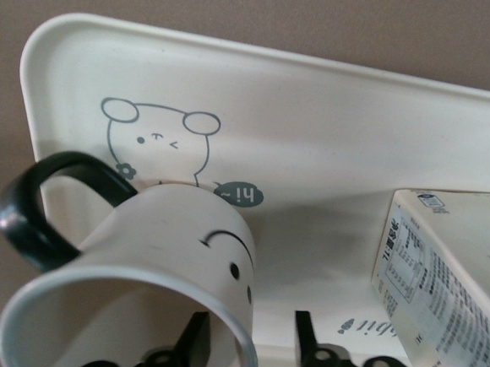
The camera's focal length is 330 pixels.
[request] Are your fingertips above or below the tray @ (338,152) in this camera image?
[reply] below
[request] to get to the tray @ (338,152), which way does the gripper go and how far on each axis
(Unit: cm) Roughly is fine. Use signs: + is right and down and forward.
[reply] (+5, -9, +2)
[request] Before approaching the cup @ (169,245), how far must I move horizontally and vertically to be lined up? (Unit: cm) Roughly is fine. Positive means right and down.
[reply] (-3, -5)
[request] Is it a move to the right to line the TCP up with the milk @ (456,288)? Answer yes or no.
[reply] yes
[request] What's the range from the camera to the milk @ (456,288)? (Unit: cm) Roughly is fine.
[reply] 13
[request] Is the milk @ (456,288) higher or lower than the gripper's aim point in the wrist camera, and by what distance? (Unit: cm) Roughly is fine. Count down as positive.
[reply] -3
